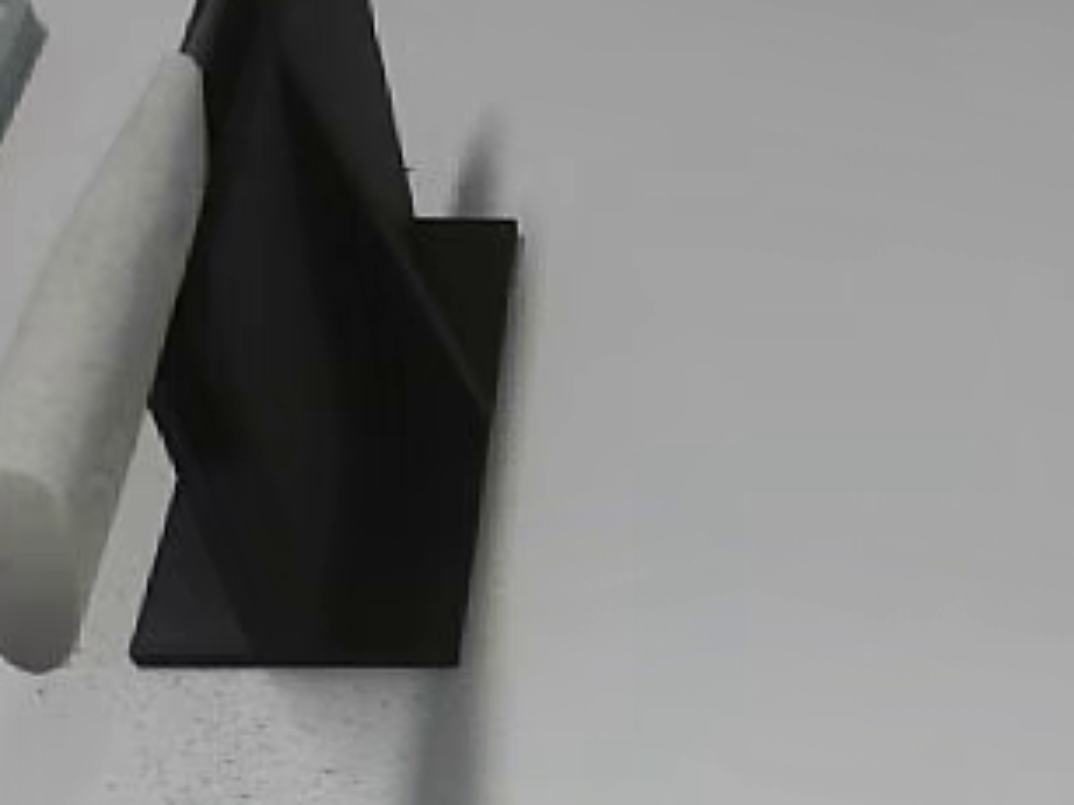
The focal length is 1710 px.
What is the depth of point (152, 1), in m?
0.57
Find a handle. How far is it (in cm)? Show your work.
Position in the image: (40, 484)
Edges: (15, 335), (152, 377)
Span in the image = √((152 − 15)² + (377 − 335)²) = 143 px
Real span ≈ 2.2 cm
Depth = focal length × real span ÷ span in the image = 1710 × 2.2 ÷ 143 = 26.3 cm
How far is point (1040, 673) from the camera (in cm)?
41.2
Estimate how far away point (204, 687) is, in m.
0.41
